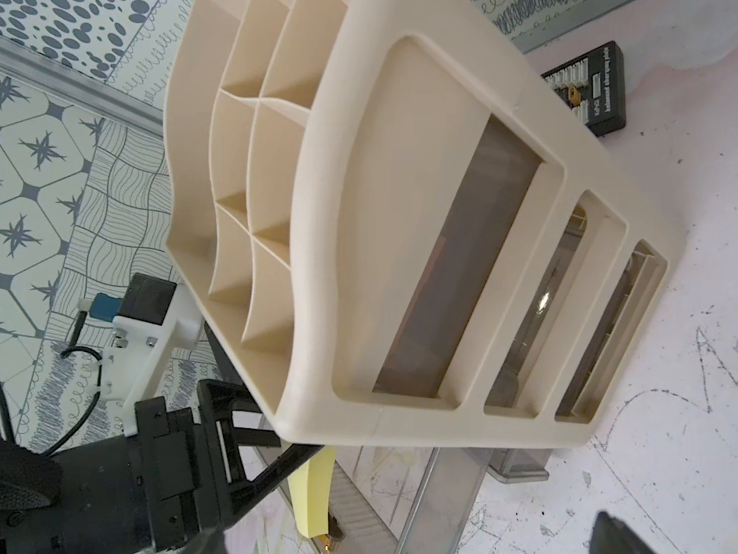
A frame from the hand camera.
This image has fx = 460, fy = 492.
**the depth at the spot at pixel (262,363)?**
Estimated at 20.6 centimeters.

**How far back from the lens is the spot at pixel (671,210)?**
Approximately 31.6 centimeters.

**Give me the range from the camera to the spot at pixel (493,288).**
The depth is 21.5 centimeters.

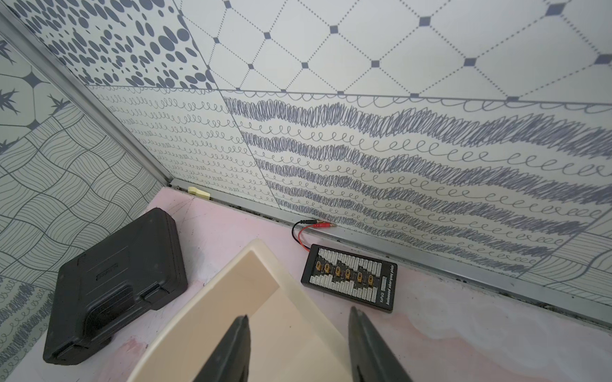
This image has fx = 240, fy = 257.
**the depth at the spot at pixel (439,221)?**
Estimated at 33.0 centimeters.

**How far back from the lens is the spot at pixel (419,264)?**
Approximately 39.6 centimeters.

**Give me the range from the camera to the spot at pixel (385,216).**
The depth is 37.2 centimeters.

